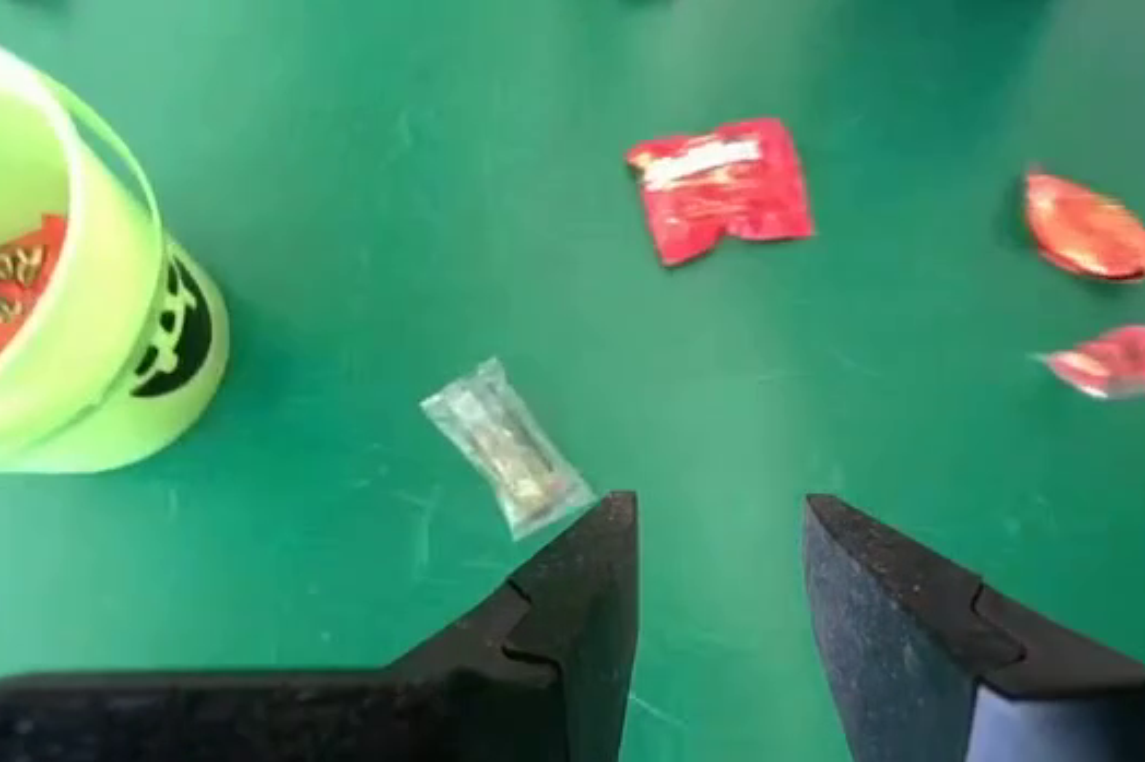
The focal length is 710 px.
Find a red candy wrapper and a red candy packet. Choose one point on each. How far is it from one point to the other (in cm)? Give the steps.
Red candy wrapper: at (719, 177), depth ≈ 34.0 cm
Red candy packet: at (1126, 363), depth ≈ 33.0 cm
Gap in the image plane ≈ 21.0 cm
Depth gap = 34.0 − 33.0 = 1.0 cm
Total distance = √(gap in the image plane² + depth gap²) = √(21.0² + 1.0²) = 21.0 cm
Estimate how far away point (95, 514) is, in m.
0.300
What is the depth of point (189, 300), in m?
0.283
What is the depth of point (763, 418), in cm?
32.5
